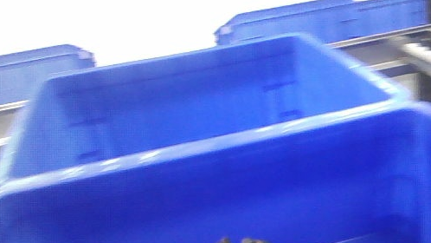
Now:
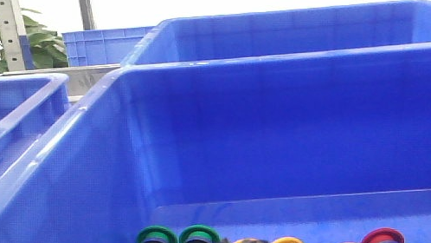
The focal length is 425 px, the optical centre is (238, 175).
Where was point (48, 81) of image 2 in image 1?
out of view
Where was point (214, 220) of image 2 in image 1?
out of view
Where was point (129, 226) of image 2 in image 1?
out of view
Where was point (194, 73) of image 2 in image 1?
[79, 185]
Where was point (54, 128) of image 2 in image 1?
out of view
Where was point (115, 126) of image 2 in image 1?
out of view
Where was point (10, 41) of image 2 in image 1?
out of view
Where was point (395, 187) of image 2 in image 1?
out of view
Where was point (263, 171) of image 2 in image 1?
out of view
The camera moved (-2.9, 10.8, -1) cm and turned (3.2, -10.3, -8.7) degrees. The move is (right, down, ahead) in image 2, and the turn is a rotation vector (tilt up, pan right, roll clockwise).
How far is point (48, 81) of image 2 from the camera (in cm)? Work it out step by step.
Same point in image 1: out of view, so can't triangulate
Estimated depth ≈ 39.5 cm
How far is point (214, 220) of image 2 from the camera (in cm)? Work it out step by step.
Same point in image 1: out of view, so can't triangulate
Estimated depth ≈ 43.9 cm
